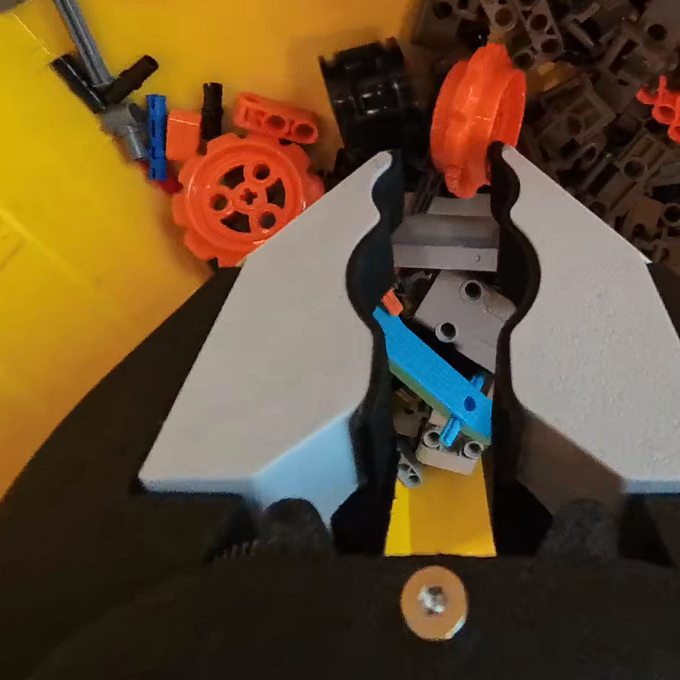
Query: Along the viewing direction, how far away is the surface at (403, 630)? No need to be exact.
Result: 6 cm
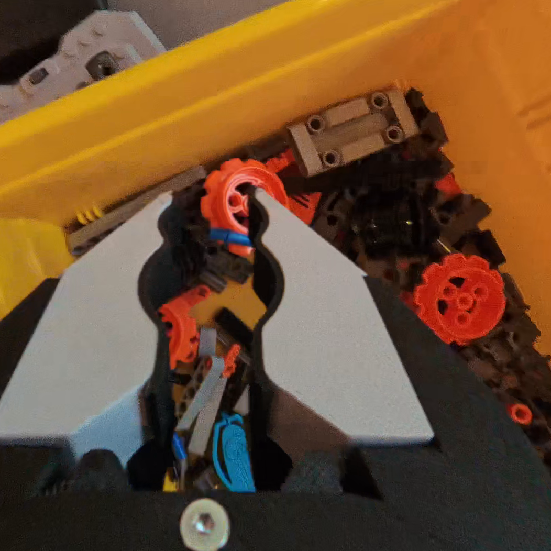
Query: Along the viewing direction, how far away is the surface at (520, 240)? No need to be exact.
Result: 20 cm
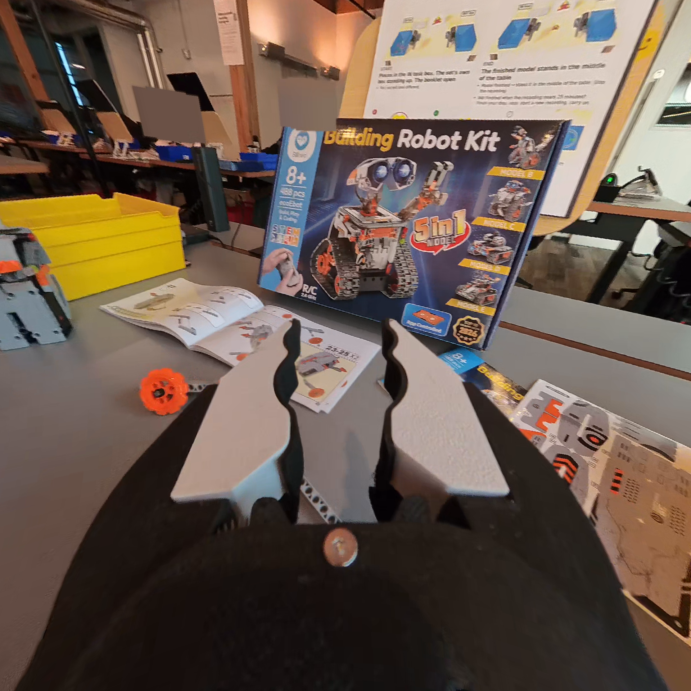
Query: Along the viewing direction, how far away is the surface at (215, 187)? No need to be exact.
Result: 69 cm
